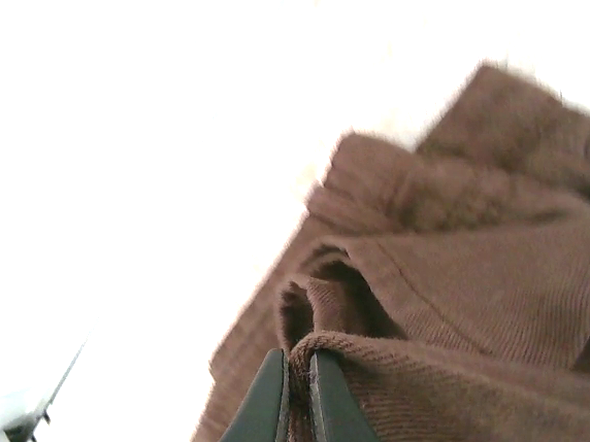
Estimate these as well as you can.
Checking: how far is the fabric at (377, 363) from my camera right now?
9.2 cm
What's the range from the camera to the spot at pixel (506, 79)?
16.2 cm
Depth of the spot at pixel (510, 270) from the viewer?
14.5 cm
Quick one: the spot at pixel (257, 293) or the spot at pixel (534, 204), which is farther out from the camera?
the spot at pixel (257, 293)
